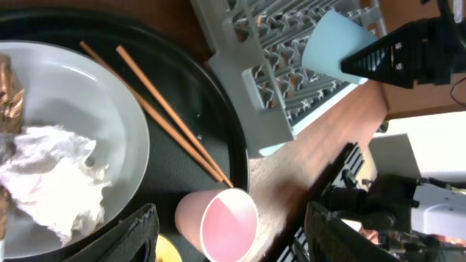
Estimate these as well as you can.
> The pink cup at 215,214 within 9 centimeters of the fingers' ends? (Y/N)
N
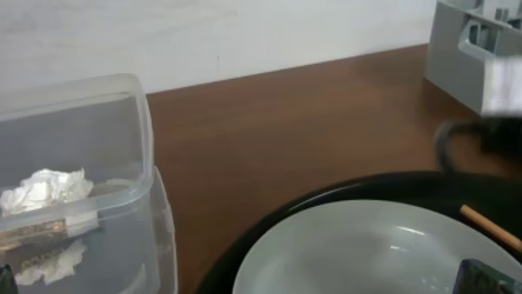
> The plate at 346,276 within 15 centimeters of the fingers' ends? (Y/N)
N
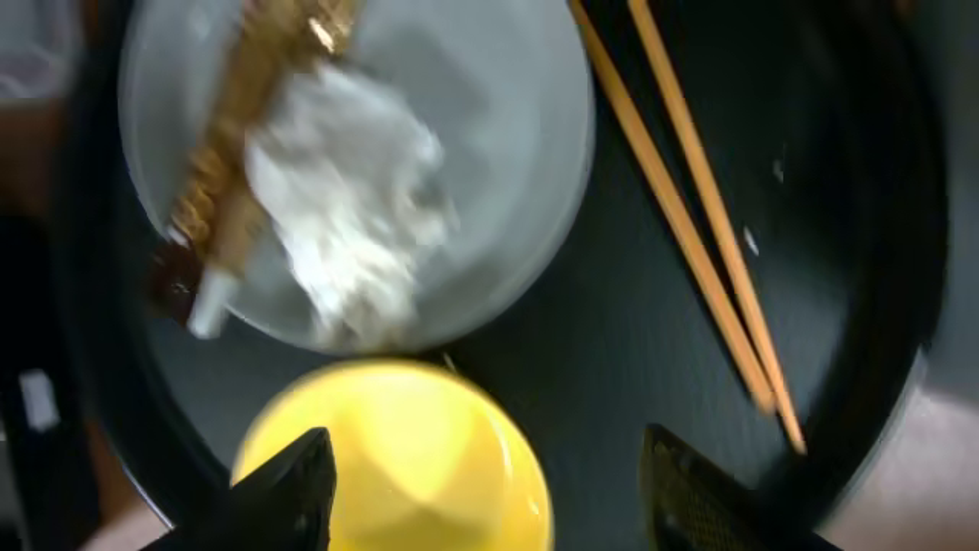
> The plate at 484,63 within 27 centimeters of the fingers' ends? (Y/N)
Y
